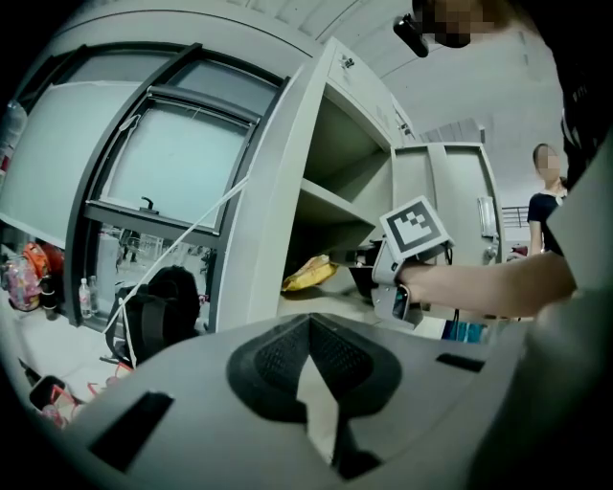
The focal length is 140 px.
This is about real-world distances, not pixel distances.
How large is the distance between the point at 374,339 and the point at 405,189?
0.363 m

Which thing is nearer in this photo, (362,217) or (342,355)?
(342,355)

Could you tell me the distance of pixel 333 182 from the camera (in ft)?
1.797

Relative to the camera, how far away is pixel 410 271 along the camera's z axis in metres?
0.161

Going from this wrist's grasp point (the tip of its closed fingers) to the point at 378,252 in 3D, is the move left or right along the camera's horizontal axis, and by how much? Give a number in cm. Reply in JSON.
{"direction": "right", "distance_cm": 9.2}

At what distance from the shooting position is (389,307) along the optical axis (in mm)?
167

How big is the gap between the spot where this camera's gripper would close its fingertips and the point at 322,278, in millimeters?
163

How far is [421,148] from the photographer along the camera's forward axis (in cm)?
27.6

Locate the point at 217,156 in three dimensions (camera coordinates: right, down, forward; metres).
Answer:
(-0.538, -0.533, 0.713)

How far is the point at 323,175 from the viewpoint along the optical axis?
0.587 m

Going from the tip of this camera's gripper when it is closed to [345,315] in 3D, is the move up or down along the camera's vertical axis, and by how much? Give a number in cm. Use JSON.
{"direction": "down", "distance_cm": 5.9}

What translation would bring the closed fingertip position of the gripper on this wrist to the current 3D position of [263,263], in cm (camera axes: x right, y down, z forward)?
(-5.0, -3.4, 2.8)

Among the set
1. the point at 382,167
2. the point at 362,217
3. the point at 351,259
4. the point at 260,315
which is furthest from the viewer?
the point at 382,167

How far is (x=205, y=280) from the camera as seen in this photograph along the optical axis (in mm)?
744

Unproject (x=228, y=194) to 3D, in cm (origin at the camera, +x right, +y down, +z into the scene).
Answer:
(-28.5, -18.1, 47.3)

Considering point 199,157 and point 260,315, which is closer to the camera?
point 260,315

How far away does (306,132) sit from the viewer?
0.167m

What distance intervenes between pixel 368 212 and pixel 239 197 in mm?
659

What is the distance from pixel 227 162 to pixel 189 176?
0.241 metres

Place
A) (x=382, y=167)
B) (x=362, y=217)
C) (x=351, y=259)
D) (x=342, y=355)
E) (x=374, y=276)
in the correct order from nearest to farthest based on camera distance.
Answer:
(x=342, y=355)
(x=374, y=276)
(x=351, y=259)
(x=362, y=217)
(x=382, y=167)

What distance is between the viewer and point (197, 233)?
648 millimetres

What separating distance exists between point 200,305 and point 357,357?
1.136 meters

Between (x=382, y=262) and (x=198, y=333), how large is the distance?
1086 mm

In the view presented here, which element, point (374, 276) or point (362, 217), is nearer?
point (374, 276)

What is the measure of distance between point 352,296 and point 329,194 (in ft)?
0.878

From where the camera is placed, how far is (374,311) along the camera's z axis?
25.2cm

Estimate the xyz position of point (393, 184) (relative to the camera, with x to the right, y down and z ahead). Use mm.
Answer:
(210, -147, 308)
